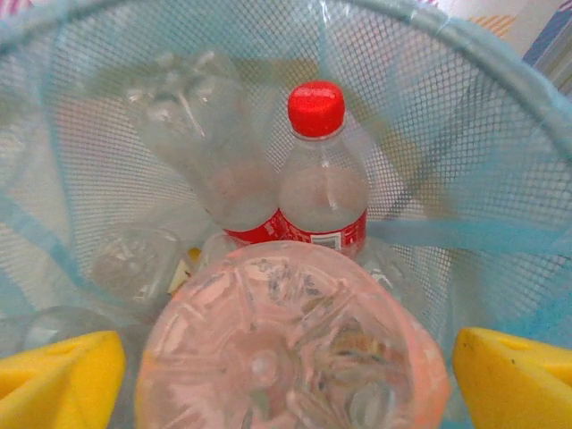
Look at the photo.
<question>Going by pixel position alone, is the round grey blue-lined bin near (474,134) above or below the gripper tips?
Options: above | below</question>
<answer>above</answer>
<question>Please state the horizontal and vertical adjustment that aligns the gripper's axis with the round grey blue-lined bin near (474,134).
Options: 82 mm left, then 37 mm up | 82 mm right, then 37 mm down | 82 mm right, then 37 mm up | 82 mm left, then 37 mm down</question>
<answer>82 mm right, then 37 mm up</answer>
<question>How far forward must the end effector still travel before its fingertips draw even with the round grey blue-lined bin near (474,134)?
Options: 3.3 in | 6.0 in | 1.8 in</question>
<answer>3.3 in</answer>
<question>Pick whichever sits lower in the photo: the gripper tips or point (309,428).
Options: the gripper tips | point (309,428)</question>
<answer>point (309,428)</answer>
